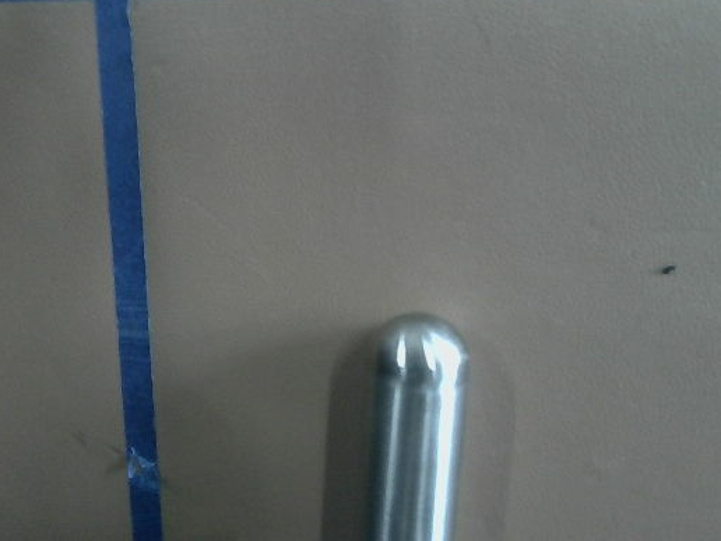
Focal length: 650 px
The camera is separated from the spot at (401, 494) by 0.165 m.
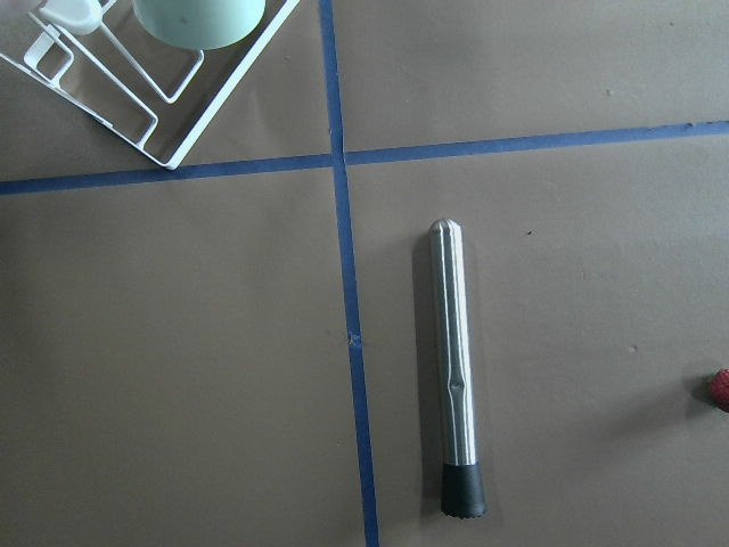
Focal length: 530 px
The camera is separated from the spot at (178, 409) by 0.385 m.
